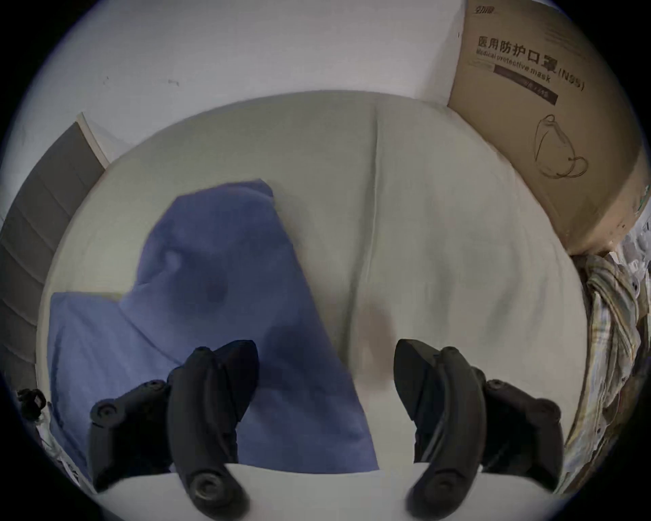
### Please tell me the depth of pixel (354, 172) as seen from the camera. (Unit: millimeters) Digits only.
185

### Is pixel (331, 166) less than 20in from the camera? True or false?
True.

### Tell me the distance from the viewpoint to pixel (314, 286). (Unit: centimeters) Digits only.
12.4

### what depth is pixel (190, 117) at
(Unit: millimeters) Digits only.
420

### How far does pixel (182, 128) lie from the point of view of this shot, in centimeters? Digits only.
35.1

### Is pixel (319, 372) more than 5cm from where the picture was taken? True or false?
True.

